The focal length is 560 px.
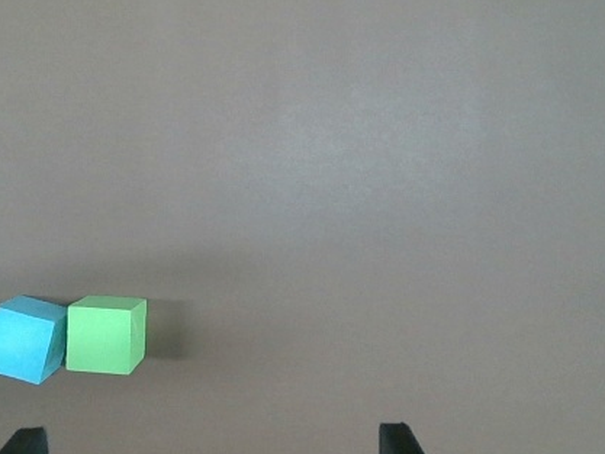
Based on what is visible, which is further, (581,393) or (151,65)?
(581,393)

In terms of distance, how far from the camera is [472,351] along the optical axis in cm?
59.0

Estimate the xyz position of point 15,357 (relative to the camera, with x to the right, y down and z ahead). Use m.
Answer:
(-0.265, 0.121, 0.494)

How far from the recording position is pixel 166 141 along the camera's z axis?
21.86 inches

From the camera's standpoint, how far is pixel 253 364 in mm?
573

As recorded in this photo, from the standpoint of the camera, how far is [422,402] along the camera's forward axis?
0.588m

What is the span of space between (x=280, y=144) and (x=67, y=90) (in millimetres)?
221

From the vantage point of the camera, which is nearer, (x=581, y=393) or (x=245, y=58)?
(x=245, y=58)

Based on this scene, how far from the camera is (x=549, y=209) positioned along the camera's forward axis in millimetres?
588

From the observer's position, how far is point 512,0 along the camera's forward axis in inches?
22.65

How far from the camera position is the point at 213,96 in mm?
557

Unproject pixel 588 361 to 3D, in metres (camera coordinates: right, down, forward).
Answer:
(0.292, 0.139, 0.599)

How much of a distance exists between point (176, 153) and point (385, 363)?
11.87 inches

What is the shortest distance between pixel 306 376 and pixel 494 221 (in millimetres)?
246

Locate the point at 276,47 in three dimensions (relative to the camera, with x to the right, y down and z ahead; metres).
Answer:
(-0.027, -0.179, 0.559)

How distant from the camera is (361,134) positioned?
1.870 ft

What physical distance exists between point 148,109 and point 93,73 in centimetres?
6.6

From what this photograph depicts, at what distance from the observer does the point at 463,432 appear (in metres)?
0.593

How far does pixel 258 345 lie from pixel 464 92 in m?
0.329

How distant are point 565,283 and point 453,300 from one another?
0.115 m
